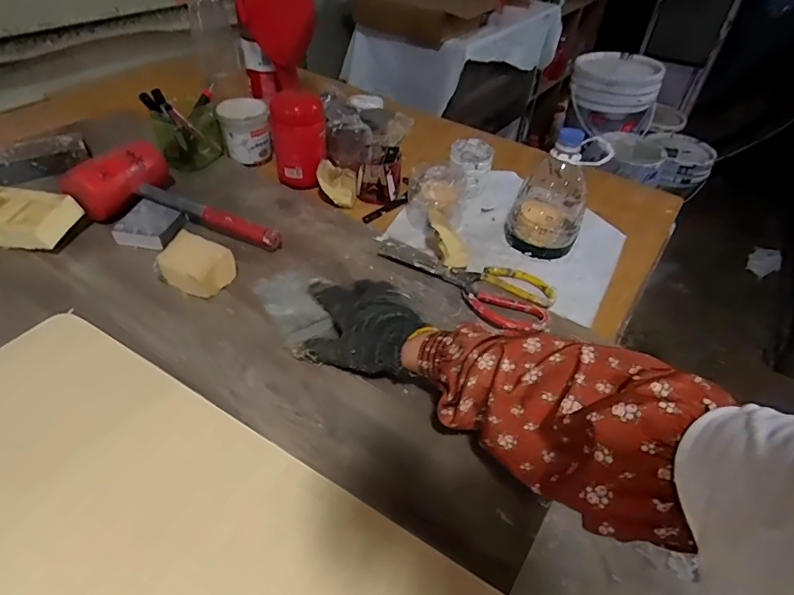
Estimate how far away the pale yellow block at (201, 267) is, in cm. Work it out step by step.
Endpoints: (165, 247), (231, 283)
Physical span ≈ 9.2 cm
Span in the image = sqrt((231 - 165)^2 + (283 - 247)^2) = 75 px
Focal length ≈ 460 px
Depth = focal length * physical span / span in the image = 460 * 9.2 / 75 = 56.4 cm
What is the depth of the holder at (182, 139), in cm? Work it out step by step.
Endpoints: (158, 144), (221, 131)
Physical span ≈ 10.4 cm
Span in the image = sqrt((221 - 158)^2 + (144 - 131)^2) = 64 px
Depth = focal length * physical span / span in the image = 460 * 10.4 / 64 = 74.8 cm
